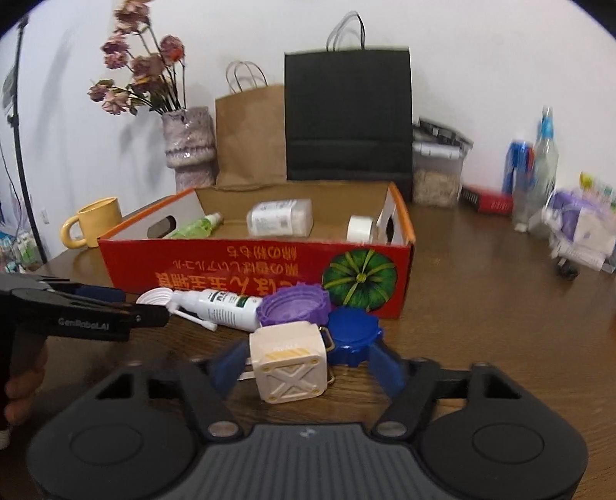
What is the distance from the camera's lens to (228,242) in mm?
224

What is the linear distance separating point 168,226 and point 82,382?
0.265 meters

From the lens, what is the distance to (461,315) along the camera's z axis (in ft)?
0.772

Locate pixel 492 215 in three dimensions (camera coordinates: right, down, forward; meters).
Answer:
(0.366, -0.123, 0.479)

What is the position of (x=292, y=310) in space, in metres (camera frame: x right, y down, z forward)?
(-0.012, 0.023, 0.198)

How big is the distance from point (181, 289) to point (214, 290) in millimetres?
53

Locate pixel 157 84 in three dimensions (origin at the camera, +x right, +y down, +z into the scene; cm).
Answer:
(-34.3, -43.8, 47.0)

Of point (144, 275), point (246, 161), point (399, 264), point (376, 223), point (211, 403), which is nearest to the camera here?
point (211, 403)

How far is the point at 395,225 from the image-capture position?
287 millimetres

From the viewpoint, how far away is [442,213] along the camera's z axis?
0.488 metres

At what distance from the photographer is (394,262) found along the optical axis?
8.17 inches

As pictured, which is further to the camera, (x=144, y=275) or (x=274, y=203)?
(x=274, y=203)

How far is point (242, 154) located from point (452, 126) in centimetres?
48.9

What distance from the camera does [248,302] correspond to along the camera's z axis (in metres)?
0.221

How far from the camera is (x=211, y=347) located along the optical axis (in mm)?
216

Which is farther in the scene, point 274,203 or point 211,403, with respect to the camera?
point 274,203

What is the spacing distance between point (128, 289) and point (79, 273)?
0.174 m

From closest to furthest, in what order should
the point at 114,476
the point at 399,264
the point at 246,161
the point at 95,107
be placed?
the point at 114,476 < the point at 399,264 < the point at 246,161 < the point at 95,107

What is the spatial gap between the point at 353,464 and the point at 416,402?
0.029m

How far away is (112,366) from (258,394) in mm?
134

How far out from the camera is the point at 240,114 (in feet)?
1.909

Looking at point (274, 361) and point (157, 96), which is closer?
point (274, 361)

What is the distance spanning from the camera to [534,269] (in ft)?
0.971
